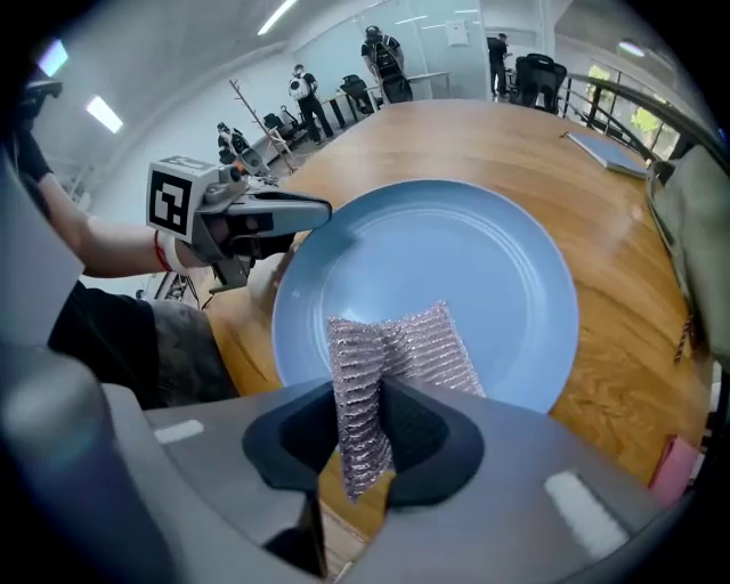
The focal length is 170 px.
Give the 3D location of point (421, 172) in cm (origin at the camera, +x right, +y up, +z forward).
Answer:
(8.5, 18.2, 22.6)

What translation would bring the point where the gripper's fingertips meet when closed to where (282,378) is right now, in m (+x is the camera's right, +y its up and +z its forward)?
(-0.067, -0.024, 0.028)

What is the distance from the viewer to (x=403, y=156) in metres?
0.265

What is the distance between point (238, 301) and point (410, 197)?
29.6 cm

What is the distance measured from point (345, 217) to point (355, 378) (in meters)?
0.173

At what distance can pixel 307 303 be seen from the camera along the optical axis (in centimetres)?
17.5

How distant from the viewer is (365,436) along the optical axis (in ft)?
0.277

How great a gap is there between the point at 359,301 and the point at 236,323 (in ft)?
0.684

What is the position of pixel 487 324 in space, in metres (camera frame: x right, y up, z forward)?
(0.094, -0.025, 0.116)

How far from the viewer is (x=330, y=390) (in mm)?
81

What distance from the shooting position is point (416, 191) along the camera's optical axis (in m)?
0.172

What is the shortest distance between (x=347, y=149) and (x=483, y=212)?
398 millimetres

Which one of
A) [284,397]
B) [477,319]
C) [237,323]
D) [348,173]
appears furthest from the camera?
[348,173]

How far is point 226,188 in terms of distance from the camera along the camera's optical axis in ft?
0.468

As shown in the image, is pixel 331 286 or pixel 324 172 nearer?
pixel 331 286

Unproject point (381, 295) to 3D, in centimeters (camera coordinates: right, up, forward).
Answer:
(1.5, -0.4, 16.0)

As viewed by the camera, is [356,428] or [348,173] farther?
[348,173]

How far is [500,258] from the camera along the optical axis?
0.421 ft

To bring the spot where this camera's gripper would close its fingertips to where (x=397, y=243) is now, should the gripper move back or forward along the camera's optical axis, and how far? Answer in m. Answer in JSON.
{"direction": "forward", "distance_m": 0.067}

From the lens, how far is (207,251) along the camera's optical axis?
15.2 cm

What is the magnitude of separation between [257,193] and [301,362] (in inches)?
7.49

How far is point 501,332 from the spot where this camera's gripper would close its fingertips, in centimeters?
11.2

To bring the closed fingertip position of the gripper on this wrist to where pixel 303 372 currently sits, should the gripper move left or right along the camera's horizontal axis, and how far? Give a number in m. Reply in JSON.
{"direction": "left", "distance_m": 0.048}

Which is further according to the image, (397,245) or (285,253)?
(285,253)

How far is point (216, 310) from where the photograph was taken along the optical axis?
0.875 ft

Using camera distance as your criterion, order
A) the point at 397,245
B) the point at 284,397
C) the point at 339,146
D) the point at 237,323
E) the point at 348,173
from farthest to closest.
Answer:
the point at 339,146 → the point at 348,173 → the point at 237,323 → the point at 397,245 → the point at 284,397

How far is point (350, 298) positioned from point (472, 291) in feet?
0.366
